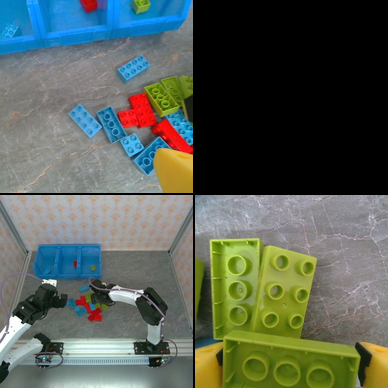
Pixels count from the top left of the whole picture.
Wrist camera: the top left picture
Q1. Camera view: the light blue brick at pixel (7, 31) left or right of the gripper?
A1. Should be left.

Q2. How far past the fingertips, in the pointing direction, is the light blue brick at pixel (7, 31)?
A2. Around 34.9 centimetres to go.

